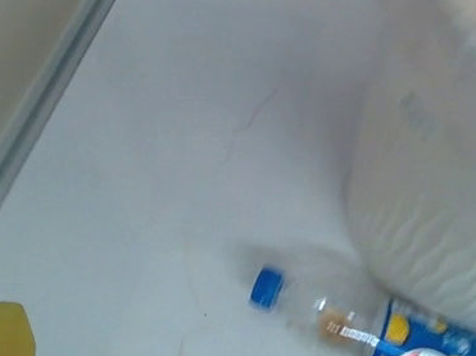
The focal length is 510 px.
- vertical error from the gripper axis to the blue label at x=421, y=351, wrist view: down: 20.5 cm
- the blue label at x=421, y=351 forward separation from the fingertips along the gripper's pointing direction: 17.5 cm
- lateral move to align with the blue label at x=421, y=351: right: 9.7 cm
